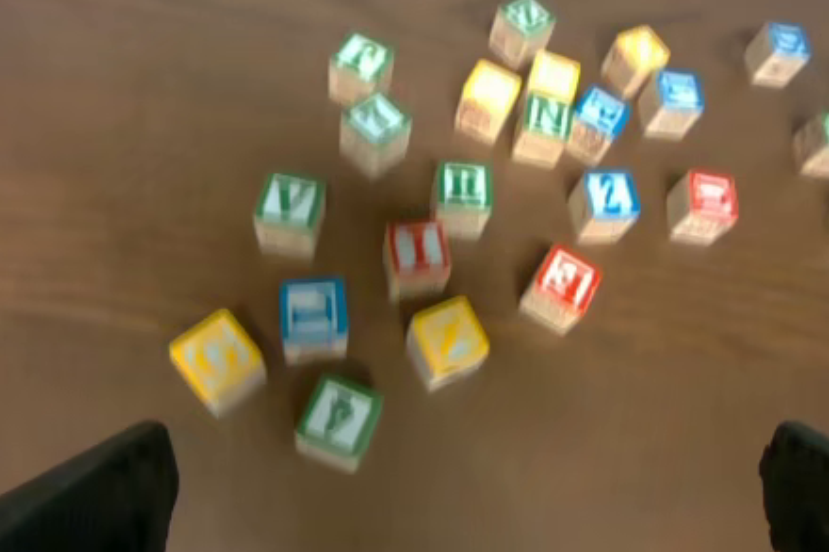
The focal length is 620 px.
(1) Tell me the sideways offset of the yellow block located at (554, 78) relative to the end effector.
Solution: It's 5.7 centimetres right.
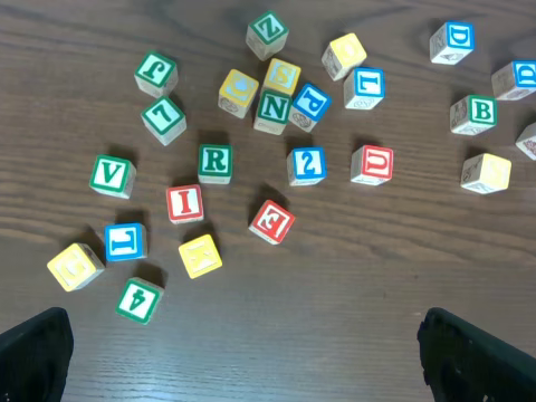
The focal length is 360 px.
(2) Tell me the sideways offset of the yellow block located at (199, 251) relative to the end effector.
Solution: It's 3.7 centimetres left.
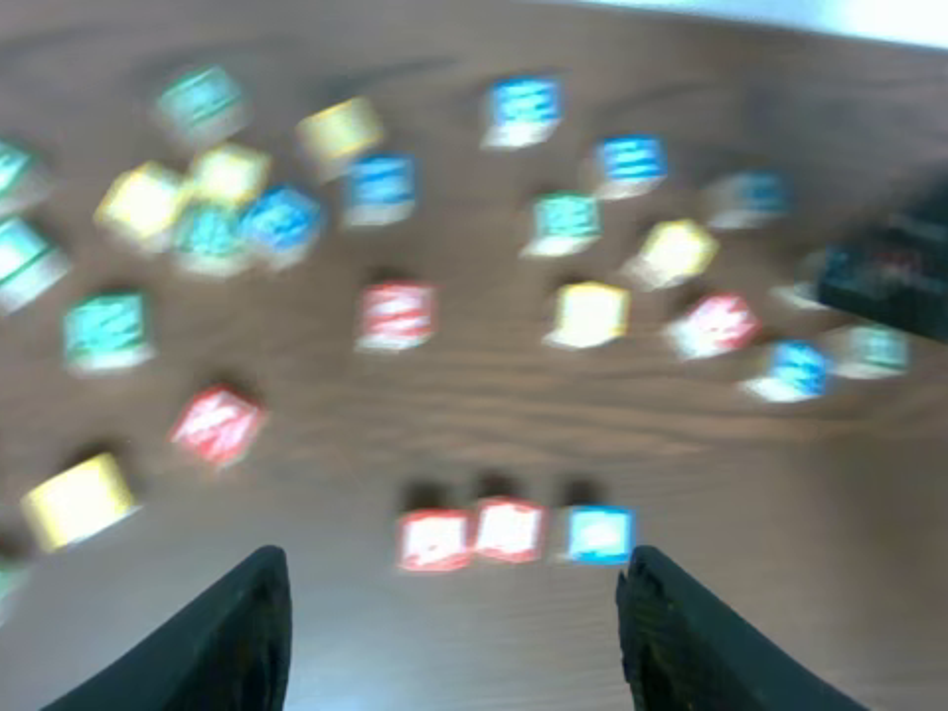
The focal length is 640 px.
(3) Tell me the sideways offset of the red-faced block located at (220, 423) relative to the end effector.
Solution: It's 11.8 centimetres left.
